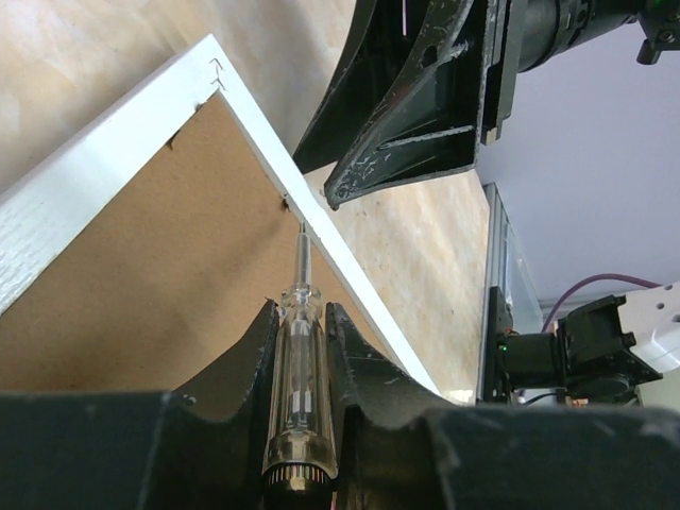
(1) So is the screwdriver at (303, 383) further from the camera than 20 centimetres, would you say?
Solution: no
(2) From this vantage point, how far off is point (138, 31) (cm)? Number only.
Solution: 18.4
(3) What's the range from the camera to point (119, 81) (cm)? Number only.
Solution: 17.1
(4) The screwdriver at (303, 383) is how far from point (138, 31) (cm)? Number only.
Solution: 16.4
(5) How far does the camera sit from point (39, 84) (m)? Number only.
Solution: 0.143
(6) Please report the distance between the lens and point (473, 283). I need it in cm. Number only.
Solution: 55.5
